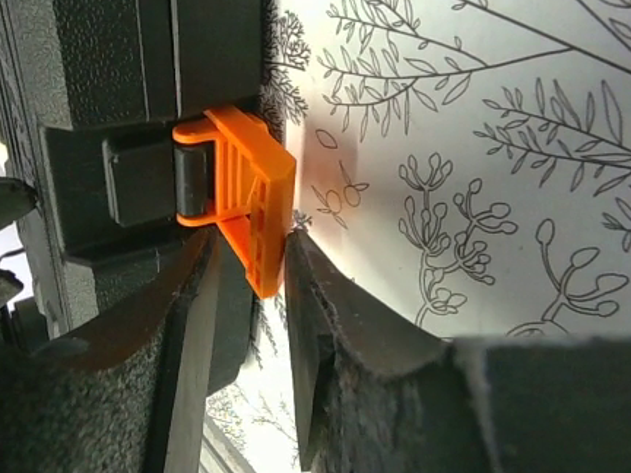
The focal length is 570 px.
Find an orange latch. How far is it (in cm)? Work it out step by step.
Pixel: (250, 209)
Edge pixels: (232, 106), (241, 261)
Span in pixels = √((241 - 232)² + (261 - 106)²) = 155 px
Physical span ≈ 4.3 cm
Distance = focal length · physical span / span in pixels = 570 · 4.3 / 155 = 15.8 cm
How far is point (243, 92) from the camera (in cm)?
16.2
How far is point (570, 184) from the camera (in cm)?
9.5
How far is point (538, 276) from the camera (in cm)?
10.5
